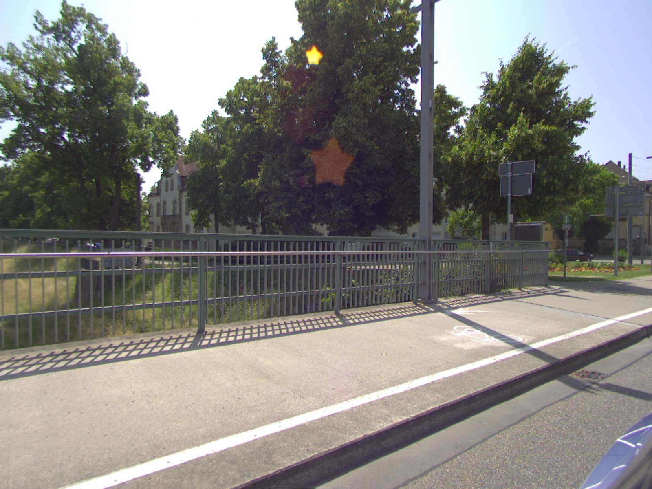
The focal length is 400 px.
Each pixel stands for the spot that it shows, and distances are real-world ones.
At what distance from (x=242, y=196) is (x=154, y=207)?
1724 inches

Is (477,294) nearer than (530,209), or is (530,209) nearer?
(477,294)

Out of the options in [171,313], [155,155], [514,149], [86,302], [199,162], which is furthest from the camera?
[199,162]

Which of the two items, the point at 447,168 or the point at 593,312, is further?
the point at 447,168

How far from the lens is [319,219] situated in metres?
18.9

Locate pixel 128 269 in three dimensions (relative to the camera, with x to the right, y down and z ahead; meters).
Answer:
(-15.98, 1.97, 31.96)

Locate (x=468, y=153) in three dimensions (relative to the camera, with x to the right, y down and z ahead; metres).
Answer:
(5.45, -3.34, 15.76)

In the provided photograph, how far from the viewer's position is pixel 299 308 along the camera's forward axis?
54.4 feet

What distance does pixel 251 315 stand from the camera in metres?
18.1

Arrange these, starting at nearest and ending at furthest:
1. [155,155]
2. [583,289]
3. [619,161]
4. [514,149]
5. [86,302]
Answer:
[583,289] < [514,149] < [86,302] < [155,155] < [619,161]

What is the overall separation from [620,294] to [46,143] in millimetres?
34697

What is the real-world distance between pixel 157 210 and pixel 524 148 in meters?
60.1

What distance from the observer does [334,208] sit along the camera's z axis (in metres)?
18.4

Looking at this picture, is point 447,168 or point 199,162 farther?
point 199,162

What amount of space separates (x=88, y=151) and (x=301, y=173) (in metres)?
17.6

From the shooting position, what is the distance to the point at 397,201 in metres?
19.6

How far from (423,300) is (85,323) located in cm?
2345

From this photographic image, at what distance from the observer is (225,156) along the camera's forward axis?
89.5ft

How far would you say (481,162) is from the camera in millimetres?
16368

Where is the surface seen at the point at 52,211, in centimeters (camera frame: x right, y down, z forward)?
(-3762, -437, 5379)

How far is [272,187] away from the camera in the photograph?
17749 mm

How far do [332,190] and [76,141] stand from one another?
80.3 ft

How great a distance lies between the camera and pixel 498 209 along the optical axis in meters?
18.6
